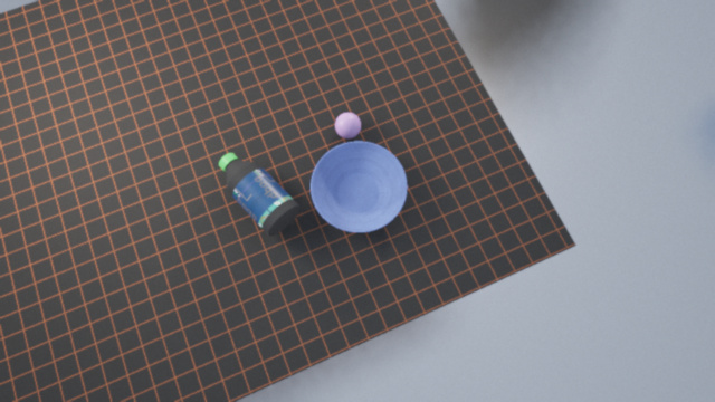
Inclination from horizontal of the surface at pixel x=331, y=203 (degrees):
38
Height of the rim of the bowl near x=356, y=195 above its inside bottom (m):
0.039
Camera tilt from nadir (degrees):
17
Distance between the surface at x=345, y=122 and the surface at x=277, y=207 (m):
0.181
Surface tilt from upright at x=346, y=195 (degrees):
90
